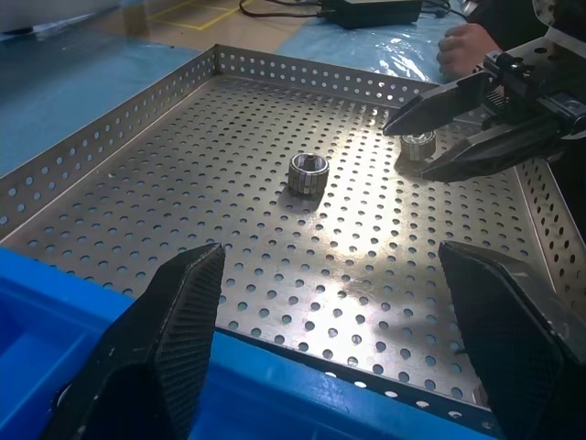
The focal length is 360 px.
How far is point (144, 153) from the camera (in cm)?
36.1
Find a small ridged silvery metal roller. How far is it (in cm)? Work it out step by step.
Pixel: (308, 169)
Edge pixels: (288, 170), (327, 177)
Apparent span = √((327 - 288)² + (177 - 170)²) = 40 px
Actual span ≈ 3.4 cm
Depth = focal length · actual span / apparent span = 360 · 3.4 / 40 = 30.6 cm
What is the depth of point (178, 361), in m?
0.069
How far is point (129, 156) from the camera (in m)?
0.357
